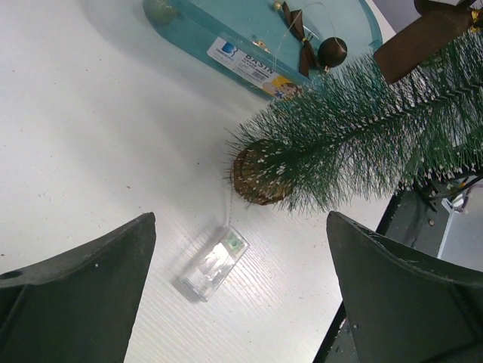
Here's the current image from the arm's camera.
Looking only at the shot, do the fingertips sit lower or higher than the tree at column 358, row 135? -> Lower
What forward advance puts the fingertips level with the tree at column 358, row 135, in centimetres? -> 9.8 centimetres
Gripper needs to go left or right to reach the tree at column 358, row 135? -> Right
